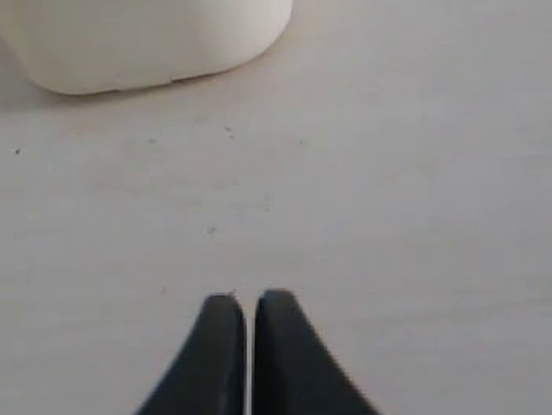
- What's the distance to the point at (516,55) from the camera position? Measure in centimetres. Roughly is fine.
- 37 centimetres.
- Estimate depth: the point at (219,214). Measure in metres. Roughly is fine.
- 0.34 metres.
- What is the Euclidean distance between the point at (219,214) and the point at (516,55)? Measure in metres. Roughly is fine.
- 0.16 metres.
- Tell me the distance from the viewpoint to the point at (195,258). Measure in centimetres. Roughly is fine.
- 33 centimetres.
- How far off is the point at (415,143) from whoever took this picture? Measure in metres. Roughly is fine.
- 0.34 metres.
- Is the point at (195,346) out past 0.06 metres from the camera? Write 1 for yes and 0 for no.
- 1
